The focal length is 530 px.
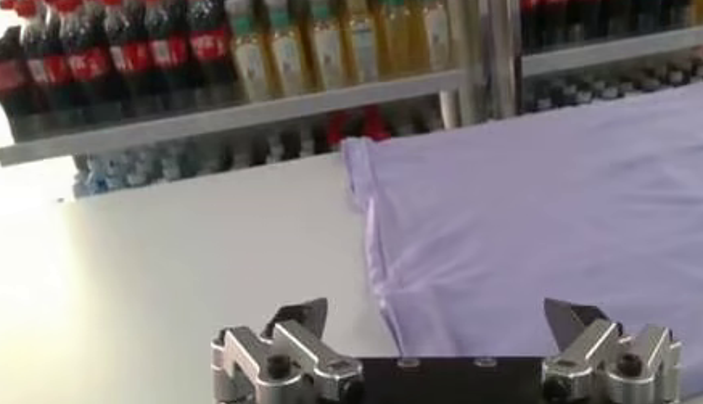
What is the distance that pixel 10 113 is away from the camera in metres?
1.020

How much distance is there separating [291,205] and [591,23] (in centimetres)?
88.7

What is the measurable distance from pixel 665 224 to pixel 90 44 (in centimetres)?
96.7

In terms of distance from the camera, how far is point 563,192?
0.390 metres

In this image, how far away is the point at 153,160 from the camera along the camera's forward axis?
1.216 meters

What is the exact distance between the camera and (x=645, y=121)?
18.92 inches

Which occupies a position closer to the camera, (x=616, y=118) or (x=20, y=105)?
(x=616, y=118)

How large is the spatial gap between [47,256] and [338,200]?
0.228 m

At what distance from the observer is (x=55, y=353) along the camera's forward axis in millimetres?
327

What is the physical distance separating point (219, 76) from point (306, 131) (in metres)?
0.288

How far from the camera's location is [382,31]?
1.021 metres

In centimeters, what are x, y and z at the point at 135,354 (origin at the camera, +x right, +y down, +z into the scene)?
(-11.9, 8.5, 31.3)

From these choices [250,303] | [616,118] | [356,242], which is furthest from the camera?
[616,118]

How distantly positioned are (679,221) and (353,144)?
29.8cm

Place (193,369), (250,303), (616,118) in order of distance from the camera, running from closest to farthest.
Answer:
(193,369), (250,303), (616,118)

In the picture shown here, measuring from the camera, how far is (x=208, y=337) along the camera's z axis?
315mm

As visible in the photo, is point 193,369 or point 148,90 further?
point 148,90

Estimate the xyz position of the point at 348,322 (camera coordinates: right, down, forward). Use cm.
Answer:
(-0.1, 6.8, 30.5)

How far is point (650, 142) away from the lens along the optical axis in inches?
17.29

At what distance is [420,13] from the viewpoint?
1007 mm

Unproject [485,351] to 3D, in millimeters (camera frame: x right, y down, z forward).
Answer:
(69, 76, 269)

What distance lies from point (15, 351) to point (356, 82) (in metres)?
0.811
